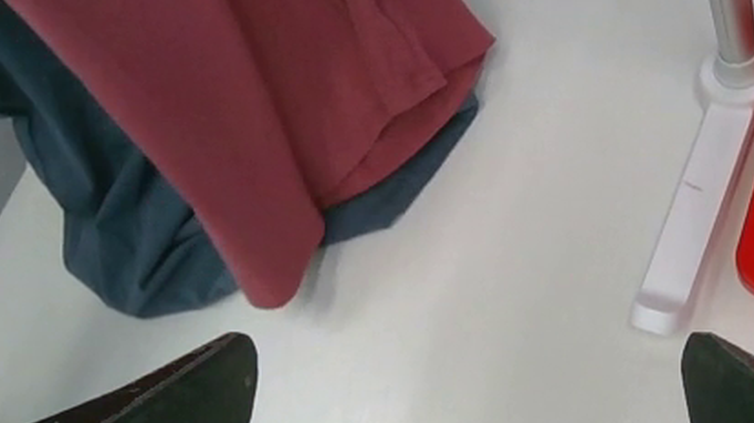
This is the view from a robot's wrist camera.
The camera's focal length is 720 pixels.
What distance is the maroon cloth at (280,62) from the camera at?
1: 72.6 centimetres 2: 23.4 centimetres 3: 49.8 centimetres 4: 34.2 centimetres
3
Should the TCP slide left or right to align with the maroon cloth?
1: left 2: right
1
